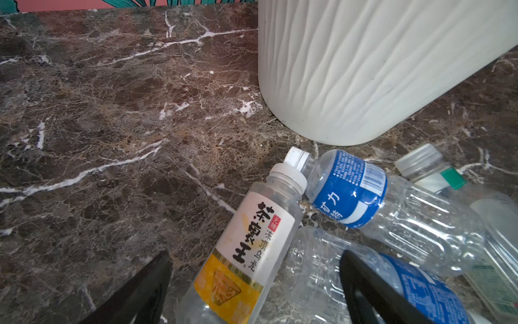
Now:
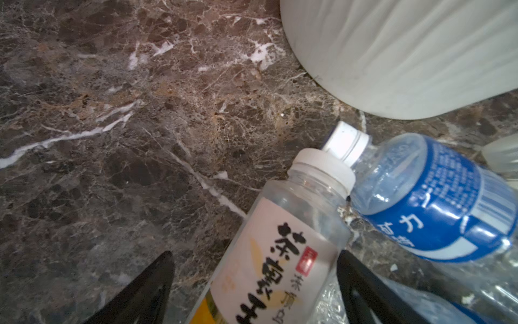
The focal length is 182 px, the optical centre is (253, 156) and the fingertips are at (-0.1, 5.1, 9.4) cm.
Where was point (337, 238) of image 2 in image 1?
[293, 211]
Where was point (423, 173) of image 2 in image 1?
[333, 167]
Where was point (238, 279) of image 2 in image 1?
[234, 236]
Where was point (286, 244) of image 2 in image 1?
[262, 213]
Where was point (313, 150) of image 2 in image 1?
[279, 164]
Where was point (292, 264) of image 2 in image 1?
[266, 224]
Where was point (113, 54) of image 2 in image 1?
[149, 110]
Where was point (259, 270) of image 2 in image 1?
[246, 229]
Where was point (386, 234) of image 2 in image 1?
[327, 213]
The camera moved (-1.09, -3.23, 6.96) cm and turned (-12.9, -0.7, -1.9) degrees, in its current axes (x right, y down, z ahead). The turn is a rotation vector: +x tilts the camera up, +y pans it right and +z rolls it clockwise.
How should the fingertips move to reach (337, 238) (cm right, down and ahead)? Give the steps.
Same point in image 1: (293, 211)
Lens distortion: small
With the camera's turn undone = (293, 211) rotated by (12.9, 0.7, 1.9) degrees = (293, 170)
Parallax in y = 170 - 238 = -68 px
Pixels from centre = 170 - 156 = 14 px
Depth = (focal length * move down - pixels from centre * move ahead) / parallax = (182 * (-3.23) - 14 * 6.96) / (-68) = (-587.86 - 97.44) / (-68) = -685.3 / (-68) = 10.1 cm
Right of the camera ~ 4.7 cm
Down from the camera ~ 4.3 cm
From the fingertips = (right, down, depth) - fingertips = (4.7, 4.3, 10.1) - (-0.1, 5.1, 9.4) = (4.8, -0.8, 0.7) cm
If I closed now, would that point be between the fingertips? maybe
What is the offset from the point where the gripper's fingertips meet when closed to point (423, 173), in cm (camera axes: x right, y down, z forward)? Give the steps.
Same point in image 1: (333, 167)
Lens distortion: small
With the camera's turn undone = (333, 167) rotated by (12.9, 0.7, 1.9) degrees = (337, 128)
Parallax in x = 337 - 423 = -86 px
Pixels from centre = 337 - 253 = 84 px
Depth = (focal length * move right - pixels from centre * move ahead) / parallax = (182 * (-1.09) - 84 * 6.96) / (-86) = (-198.38 - 584.64) / (-86) = -783.02 / (-86) = 9.1 cm
Right of the camera = (x - centre x) * depth / focal length = (423 - 253) * 9.1 / 182 = 8.5 cm
Down from the camera = (y - centre y) * depth / focal length = (173 - 156) * 9.1 / 182 = 0.8 cm
From the fingertips = (right, down, depth) - fingertips = (8.5, 0.8, 9.1) - (-0.1, 5.1, 9.4) = (8.6, -4.3, -0.3) cm
If I closed now, would that point be between the fingertips? no
